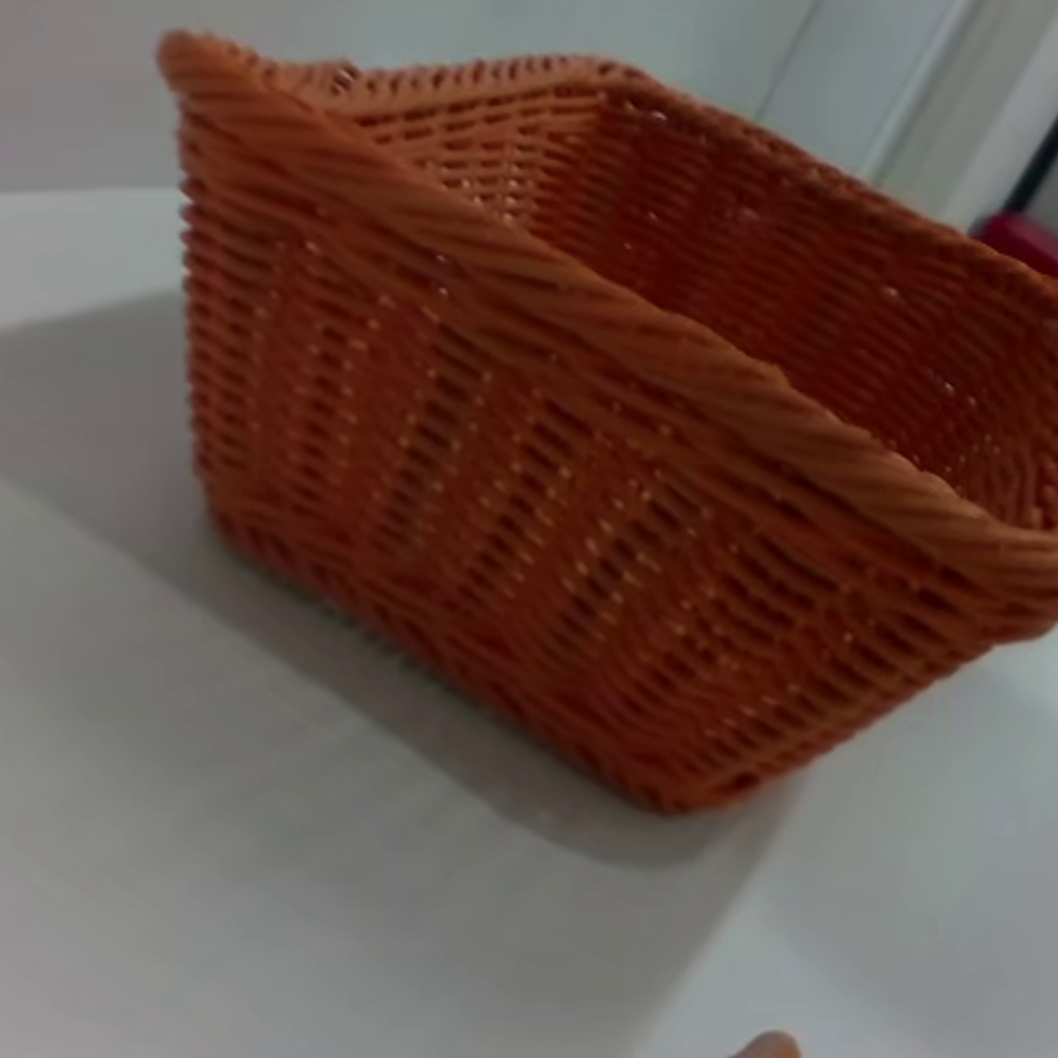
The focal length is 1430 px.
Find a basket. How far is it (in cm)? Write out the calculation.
Position in the image: (662, 451)
Edge pixels: (186, 199), (1032, 637)
Apparent size = √((1032 - 186)² + (637 - 199)²) = 953 px
Actual size ≈ 17.6 cm
Depth = focal length · actual size / apparent size = 1430 · 17.6 / 953 = 26.4 cm
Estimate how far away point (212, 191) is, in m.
0.273
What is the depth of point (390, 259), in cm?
25.6
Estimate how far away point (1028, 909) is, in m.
0.333
